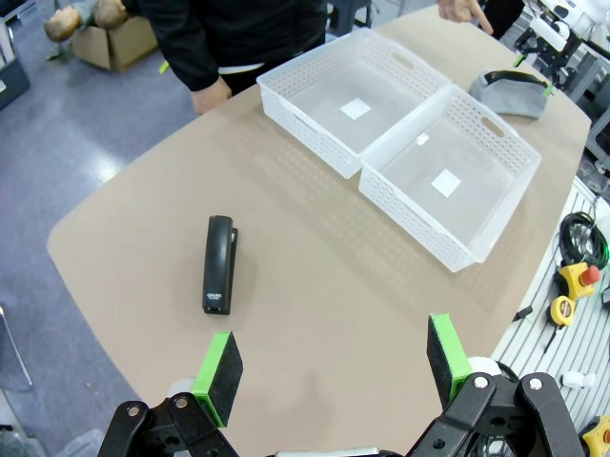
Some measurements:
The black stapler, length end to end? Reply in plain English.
Along its longest axis, the black stapler measures 119 mm.
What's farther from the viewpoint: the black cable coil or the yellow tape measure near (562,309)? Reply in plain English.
Between the black cable coil and the yellow tape measure near (562,309), the greater distance from the camera belongs to the black cable coil.
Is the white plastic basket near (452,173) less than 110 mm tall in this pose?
Yep
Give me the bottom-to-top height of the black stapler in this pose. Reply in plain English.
As it sits, the black stapler is 59 mm tall.
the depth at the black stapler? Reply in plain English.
The range from the camera to the black stapler is 405 mm.
